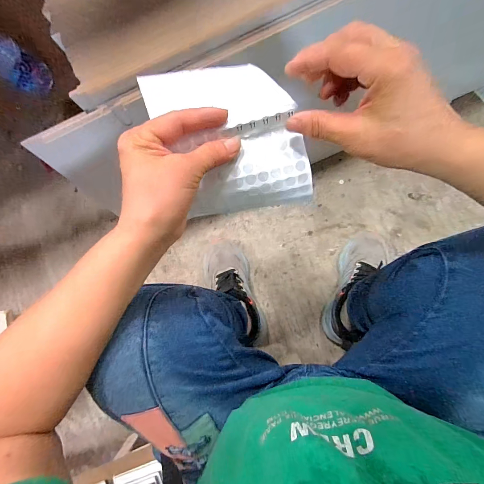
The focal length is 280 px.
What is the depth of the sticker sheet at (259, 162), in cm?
25.9
